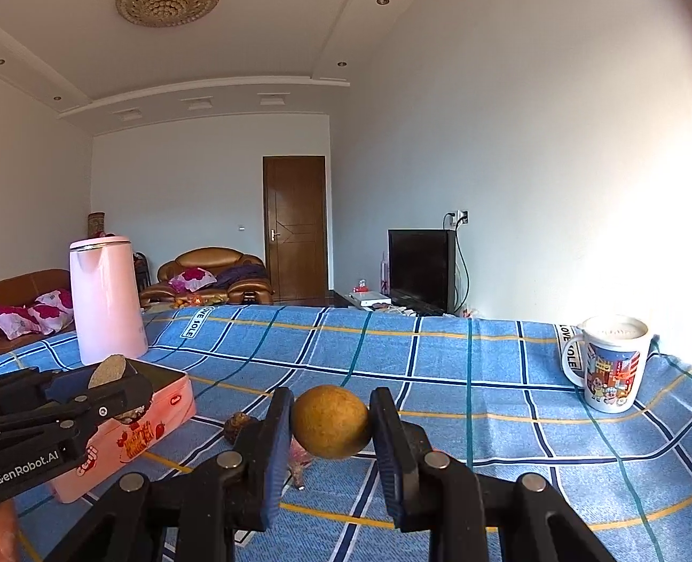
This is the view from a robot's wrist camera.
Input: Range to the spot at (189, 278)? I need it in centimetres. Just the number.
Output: 335.1
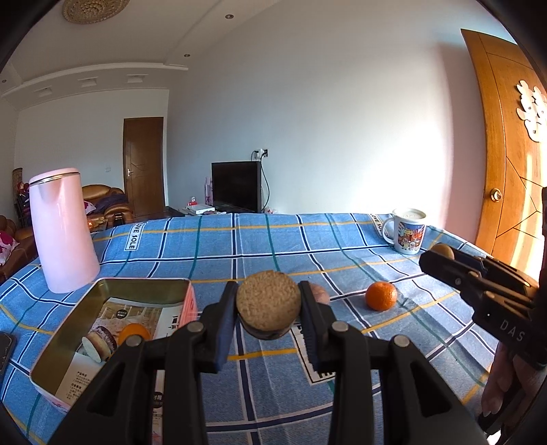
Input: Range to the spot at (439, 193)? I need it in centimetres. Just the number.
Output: 84.2
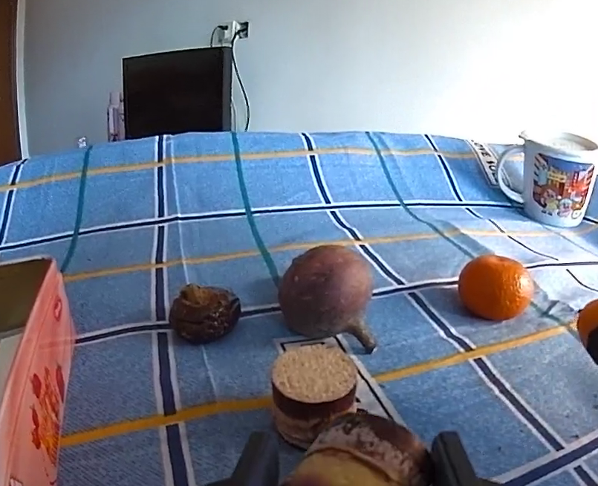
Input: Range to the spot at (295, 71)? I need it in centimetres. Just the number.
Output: 157.8
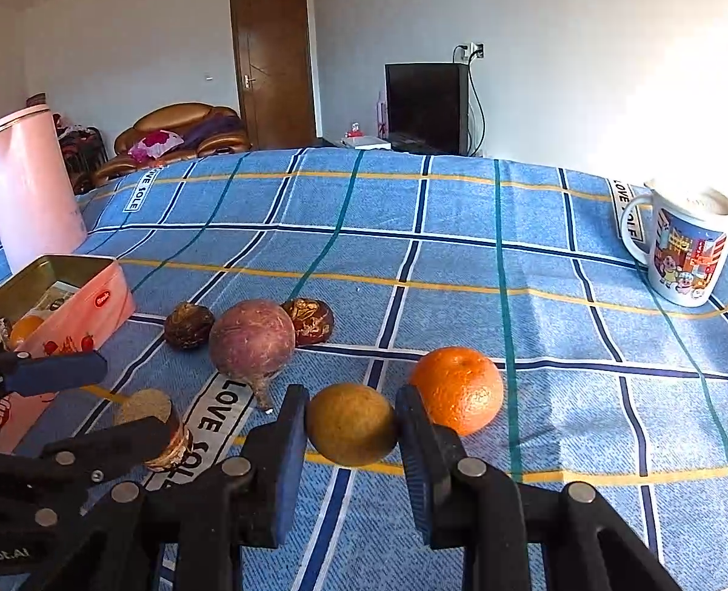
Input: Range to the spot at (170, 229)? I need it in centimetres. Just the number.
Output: 39.6
